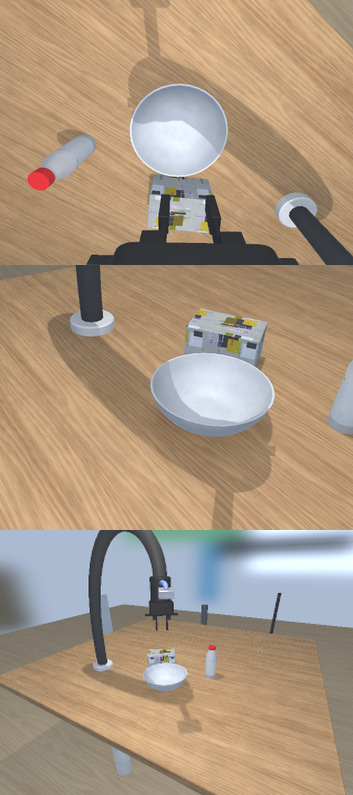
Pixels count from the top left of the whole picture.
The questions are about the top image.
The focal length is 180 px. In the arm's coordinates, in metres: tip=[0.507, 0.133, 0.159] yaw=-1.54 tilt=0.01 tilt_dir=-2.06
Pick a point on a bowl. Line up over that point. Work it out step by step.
Bowl: at (179, 130)
Going straight down, the gripper lands at: (180, 125)
Offset right in the image ≈ -0.003 m
Offset up in the image ≈ -0.009 m
Image right, in the arm's axes = (cos(yaw), sin(yaw)) = (cos(-1.54), sin(-1.54)) = (0.031, -1.000)
Image up, in the arm's axes = (-sin(yaw), cos(yaw)) = (1.000, 0.031)
Move = offset right · image right + offset up · image up = -0.003 · (0.031, -1.000) + (-0.009) · (1.000, 0.031) = (-0.009, 0.003) m
Target = tip + move = (0.507, 0.133) + (-0.009, 0.003) = (0.498, 0.136) m
Length of the move = √((-0.009)² + 0.003²) = 0.009 m
Already lined up (within 0.02 m)? 0.009 < 0.02, so yes
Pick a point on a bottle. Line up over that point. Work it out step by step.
Bottle: at (62, 162)
Going straight down, the gripper lands at: (180, 125)
Offset right in the image ≈ -0.188 m
Offset up in the image ≈ -0.032 m
Image right, in the arm's axes = (cos(yaw), sin(yaw)) = (cos(-1.54), sin(-1.54)) = (0.031, -1.000)
Image up, in the arm's axes = (-sin(yaw), cos(yaw)) = (1.000, 0.031)
Move = offset right · image right + offset up · image up = -0.188 · (0.031, -1.000) + (-0.032) · (1.000, 0.031) = (-0.038, 0.187) m
Target = tip + move = (0.507, 0.133) + (-0.038, 0.187) = (0.469, 0.320) m
Length of the move = √((-0.038)² + 0.187²) = 0.191 m
Already lined up (within 0.02 m)? 0.191 ≥ 0.02, so no
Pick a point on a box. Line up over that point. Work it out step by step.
Box: at (180, 202)
Going straight down, the gripper lands at: (180, 125)
Offset right in the image ≈ 0.002 m
Offset up in the image ≈ -0.133 m
Image right, in the arm's axes = (cos(yaw), sin(yaw)) = (cos(-1.54), sin(-1.54)) = (0.031, -1.000)
Image up, in the arm's axes = (-sin(yaw), cos(yaw)) = (1.000, 0.031)
Move = offset right · image right + offset up · image up = 0.002 · (0.031, -1.000) + (-0.133) · (1.000, 0.031) = (-0.133, -0.006) m
Target = tip + move = (0.507, 0.133) + (-0.133, -0.006) = (0.374, 0.127) m
Length of the move = √((-0.133)² + (-0.006)²) = 0.133 m
Already lined up (within 0.02 m)? 0.133 ≥ 0.02, so no
